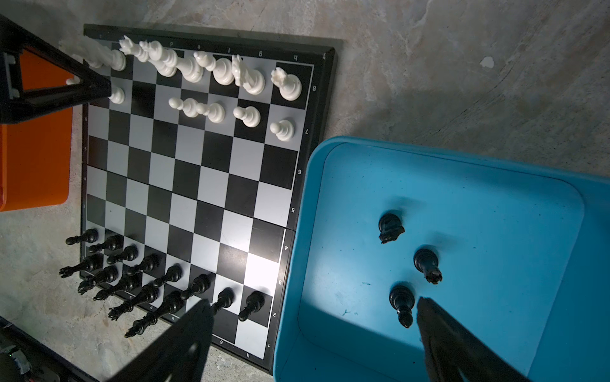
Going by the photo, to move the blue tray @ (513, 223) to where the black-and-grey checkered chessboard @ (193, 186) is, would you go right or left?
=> left
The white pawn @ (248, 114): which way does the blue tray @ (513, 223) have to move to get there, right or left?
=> left
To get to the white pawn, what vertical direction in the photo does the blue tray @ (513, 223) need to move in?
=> up
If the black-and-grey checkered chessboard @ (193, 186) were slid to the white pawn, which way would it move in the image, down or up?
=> up
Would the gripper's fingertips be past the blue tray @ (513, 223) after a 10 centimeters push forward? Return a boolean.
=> true
